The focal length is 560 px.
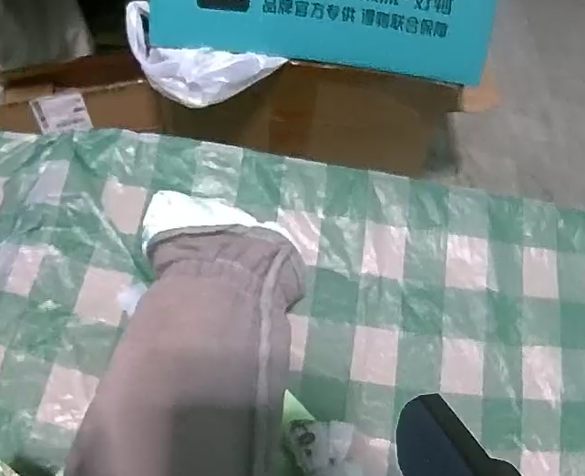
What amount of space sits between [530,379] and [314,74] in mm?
364

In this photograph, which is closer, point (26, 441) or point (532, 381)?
point (26, 441)

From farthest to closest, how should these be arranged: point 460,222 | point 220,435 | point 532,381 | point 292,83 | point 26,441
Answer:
point 292,83 → point 460,222 → point 532,381 → point 26,441 → point 220,435

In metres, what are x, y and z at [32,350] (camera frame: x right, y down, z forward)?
(-0.149, 0.067, 0.297)

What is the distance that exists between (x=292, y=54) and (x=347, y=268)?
266 millimetres

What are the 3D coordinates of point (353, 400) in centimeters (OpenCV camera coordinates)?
(3.8, 9.5, 32.4)

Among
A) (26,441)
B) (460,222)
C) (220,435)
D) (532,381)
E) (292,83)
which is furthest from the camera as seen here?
(292,83)

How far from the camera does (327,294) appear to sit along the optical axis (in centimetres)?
35.5

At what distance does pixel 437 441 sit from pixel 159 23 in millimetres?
512

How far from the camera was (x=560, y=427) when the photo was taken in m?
0.322

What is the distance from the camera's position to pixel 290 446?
301mm

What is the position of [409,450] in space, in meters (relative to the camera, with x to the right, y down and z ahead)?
(0.025, 0.041, 0.105)

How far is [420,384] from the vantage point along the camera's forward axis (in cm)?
33.3

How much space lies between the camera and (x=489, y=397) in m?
0.332

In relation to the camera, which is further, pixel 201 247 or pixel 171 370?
pixel 201 247

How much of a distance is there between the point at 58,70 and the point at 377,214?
62.7cm

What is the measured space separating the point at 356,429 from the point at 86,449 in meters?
0.158

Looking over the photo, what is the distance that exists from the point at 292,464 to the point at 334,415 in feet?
0.134

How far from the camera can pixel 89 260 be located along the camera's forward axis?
336mm

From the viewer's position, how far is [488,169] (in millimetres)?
918

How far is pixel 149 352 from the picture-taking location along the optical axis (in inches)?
9.82

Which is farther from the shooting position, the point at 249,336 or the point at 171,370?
the point at 249,336

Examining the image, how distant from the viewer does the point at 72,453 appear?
0.747 ft
